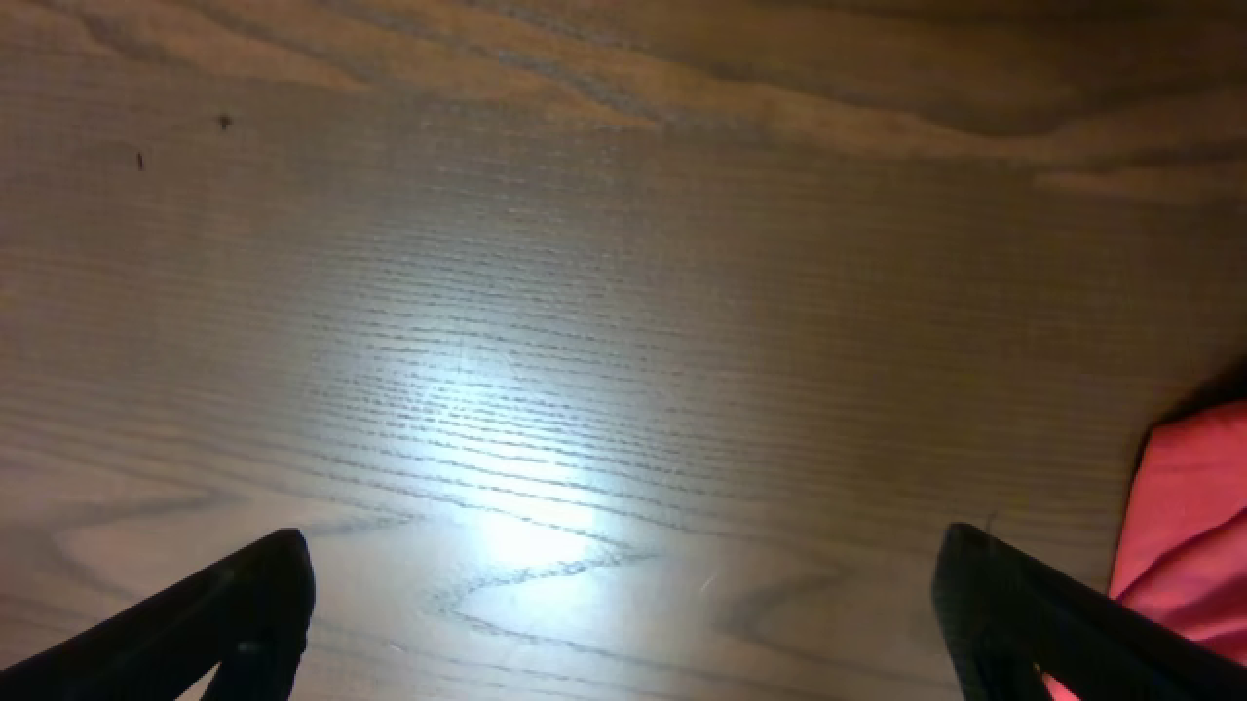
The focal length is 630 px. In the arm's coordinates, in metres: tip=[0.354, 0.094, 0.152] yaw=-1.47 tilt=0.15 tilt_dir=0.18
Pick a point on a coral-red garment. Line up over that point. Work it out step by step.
Coral-red garment: pixel (1179, 565)
Going straight down, the gripper lands at: (624, 322)
Error right in the picture ≈ 0.242 m
Error up in the picture ≈ -0.103 m
Picture right, in the arm's axes = (cos(yaw), sin(yaw)) = (cos(-1.47), sin(-1.47)) = (0.101, -0.995)
Picture up, in the arm's axes = (-sin(yaw), cos(yaw)) = (0.995, 0.101)
Move = error right × picture right + error up × picture up = 0.242 × (0.101, -0.995) + (-0.103) × (0.995, 0.101) = (-0.078, -0.251) m
Target = tip + move = (0.354, 0.094) + (-0.078, -0.251) = (0.276, -0.157) m
Length of the move = √((-0.078)² + (-0.251)²) = 0.263 m
Lined up to begin with (within 0.02 m)? 0.263 ≥ 0.02, so no
